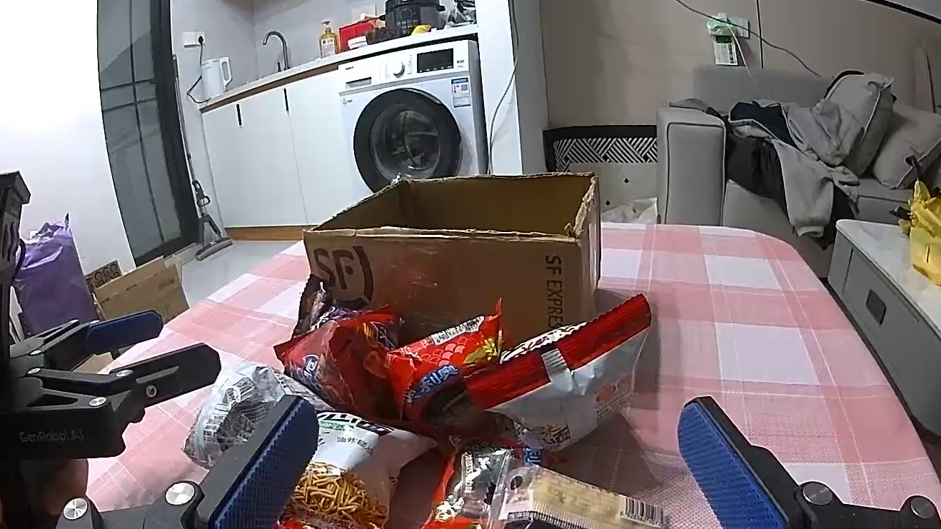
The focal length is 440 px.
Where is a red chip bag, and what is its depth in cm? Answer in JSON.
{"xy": [440, 360], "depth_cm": 22.7}
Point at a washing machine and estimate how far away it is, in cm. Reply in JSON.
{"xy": [412, 106], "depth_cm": 175.3}
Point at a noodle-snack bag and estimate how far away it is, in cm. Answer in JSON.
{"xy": [340, 498], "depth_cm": 17.1}
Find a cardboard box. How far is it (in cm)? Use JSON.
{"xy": [440, 247], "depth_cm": 28.7}
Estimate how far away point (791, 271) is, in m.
0.432
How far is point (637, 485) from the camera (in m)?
0.219
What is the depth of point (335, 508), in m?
0.169
